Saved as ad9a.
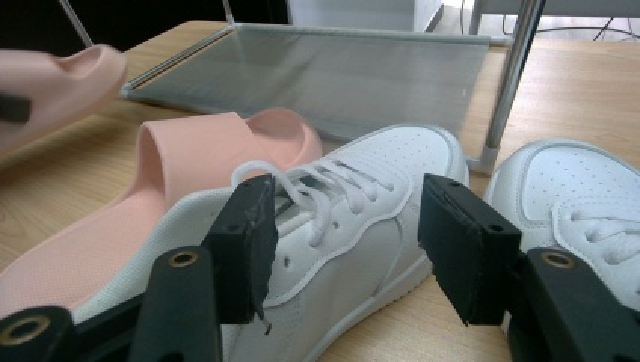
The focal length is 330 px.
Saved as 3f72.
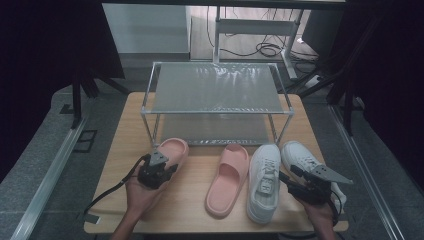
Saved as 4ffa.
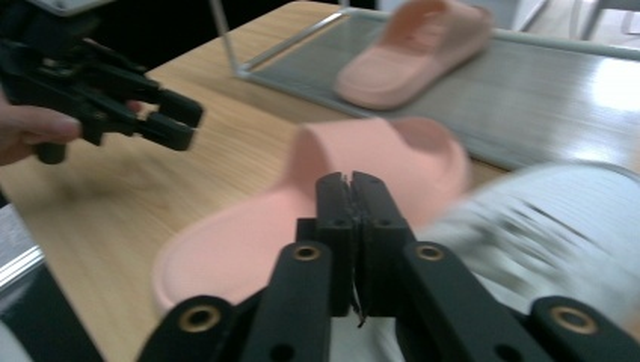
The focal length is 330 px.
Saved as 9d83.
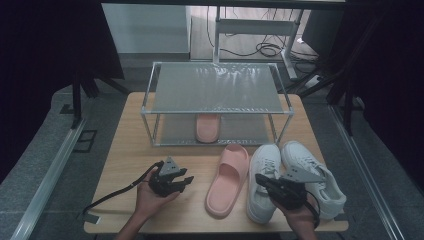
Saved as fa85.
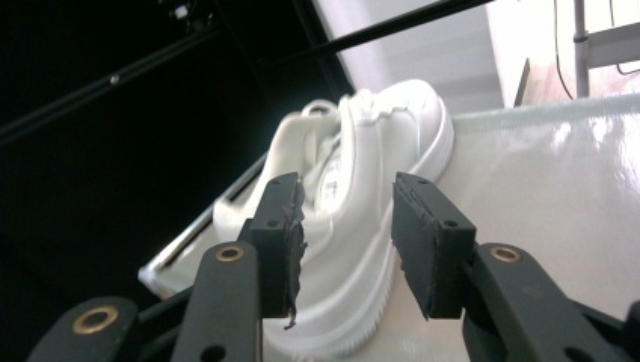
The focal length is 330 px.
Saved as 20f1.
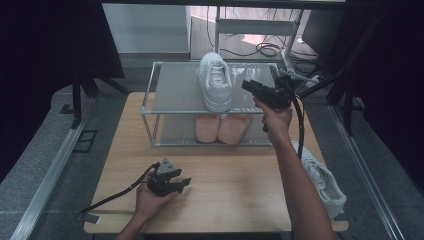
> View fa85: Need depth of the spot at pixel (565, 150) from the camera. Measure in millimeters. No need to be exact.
239 mm.
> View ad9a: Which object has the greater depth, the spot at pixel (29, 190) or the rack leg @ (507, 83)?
The spot at pixel (29, 190).
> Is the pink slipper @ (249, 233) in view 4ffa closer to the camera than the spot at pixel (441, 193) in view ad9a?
No.
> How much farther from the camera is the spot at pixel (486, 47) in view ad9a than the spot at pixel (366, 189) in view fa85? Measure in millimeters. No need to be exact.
243 mm.
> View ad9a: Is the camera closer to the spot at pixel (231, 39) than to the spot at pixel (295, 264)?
No.
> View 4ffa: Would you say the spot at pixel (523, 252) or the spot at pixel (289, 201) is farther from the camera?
The spot at pixel (289, 201).
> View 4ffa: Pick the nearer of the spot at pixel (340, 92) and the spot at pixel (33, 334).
The spot at pixel (33, 334).
